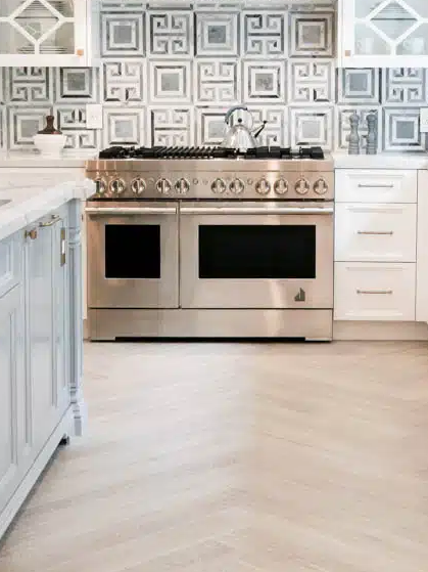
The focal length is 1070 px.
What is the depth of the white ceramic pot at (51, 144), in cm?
557.0
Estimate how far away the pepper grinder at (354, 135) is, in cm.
575.0
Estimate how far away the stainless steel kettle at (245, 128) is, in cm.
563.3
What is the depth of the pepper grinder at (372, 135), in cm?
574.6
